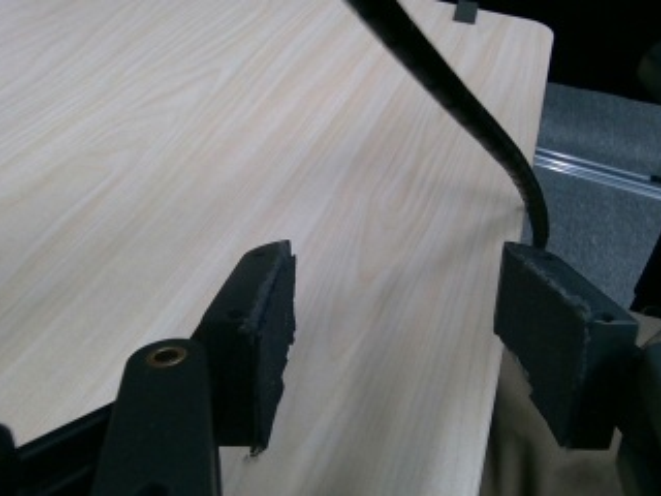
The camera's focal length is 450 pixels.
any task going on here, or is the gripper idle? no clear task, gripper open and empty
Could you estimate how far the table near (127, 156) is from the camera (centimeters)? 28
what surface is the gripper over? a light wood-grain tabletop
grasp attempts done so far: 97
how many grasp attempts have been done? 97 grasp attempts have been done so far.
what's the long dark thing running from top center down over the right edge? It looks like a thick black cable.
